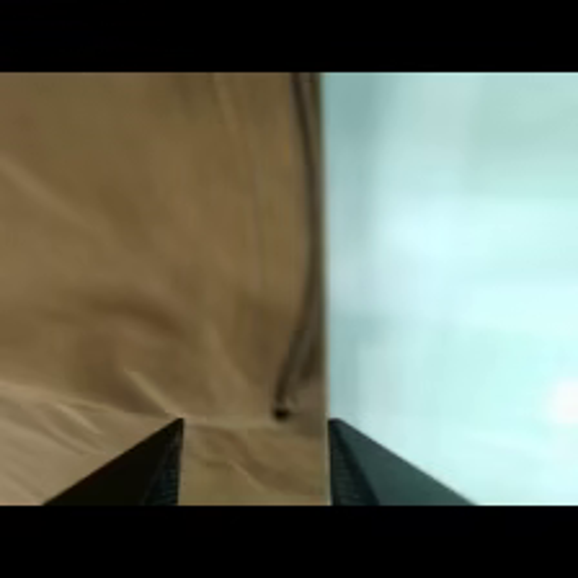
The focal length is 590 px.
Question: Compare the depth of point (x=179, y=411) and point (x=251, y=218); which is closer to the camera?
Answer: Point (x=251, y=218)

Question: Depth to point (x=548, y=478), please. In inches, please.
Answer: 8.2 inches

Question: Tell me the distance from the viewpoint to point (x=24, y=150). In inches, please.
Answer: 8.1 inches

Question: What distance is point (x=313, y=375) from the camera at in inches?
Answer: 8.5 inches

